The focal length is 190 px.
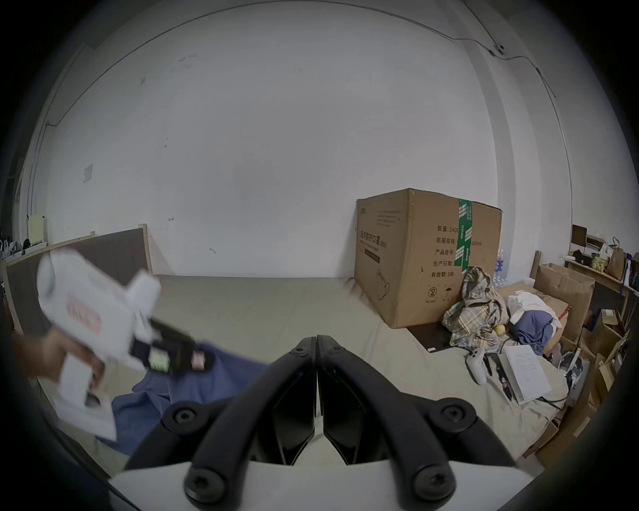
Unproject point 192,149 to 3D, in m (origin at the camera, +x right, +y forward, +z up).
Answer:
(-0.847, 0.940, 0.708)

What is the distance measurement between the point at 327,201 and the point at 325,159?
0.259 m

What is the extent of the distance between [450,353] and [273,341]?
1.867 feet

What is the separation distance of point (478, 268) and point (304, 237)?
3.048ft

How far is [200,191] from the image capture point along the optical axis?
101.4 cm

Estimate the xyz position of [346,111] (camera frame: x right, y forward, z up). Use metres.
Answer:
(0.172, 0.977, 0.923)

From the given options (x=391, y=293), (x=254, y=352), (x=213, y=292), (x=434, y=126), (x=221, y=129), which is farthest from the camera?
(x=434, y=126)

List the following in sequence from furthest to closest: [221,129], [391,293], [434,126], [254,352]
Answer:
[434,126] > [221,129] > [391,293] > [254,352]

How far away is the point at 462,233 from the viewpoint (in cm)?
56.7

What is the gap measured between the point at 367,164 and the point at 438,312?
3.041 ft

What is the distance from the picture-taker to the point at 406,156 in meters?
1.073

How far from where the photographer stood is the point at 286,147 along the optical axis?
101.0 centimetres

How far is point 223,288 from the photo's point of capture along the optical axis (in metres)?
0.931

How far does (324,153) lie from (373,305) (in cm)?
89.7

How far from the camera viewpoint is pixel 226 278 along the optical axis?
1.082 metres

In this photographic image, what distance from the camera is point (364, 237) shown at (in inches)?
39.70

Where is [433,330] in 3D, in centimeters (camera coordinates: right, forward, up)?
(42.9, 59.4, -28.0)

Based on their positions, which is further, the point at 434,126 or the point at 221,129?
the point at 434,126

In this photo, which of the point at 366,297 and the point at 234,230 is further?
the point at 234,230

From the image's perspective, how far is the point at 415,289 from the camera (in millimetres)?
603

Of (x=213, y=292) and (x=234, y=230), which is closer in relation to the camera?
(x=213, y=292)

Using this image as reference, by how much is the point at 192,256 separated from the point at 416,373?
135.4cm

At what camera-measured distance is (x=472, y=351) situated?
1.345 ft
